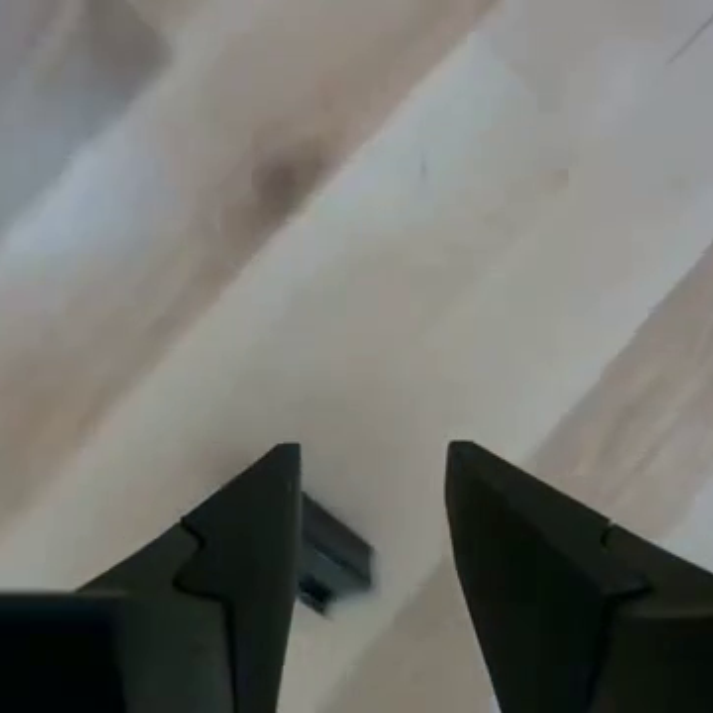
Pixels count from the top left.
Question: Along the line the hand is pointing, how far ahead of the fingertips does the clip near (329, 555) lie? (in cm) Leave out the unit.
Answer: 3.3

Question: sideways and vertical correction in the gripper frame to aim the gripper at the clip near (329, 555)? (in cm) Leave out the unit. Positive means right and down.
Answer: -0.8, 4.1

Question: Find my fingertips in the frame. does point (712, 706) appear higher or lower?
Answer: lower

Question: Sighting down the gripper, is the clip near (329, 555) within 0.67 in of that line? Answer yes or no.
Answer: no

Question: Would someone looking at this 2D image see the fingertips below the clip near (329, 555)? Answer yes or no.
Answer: no

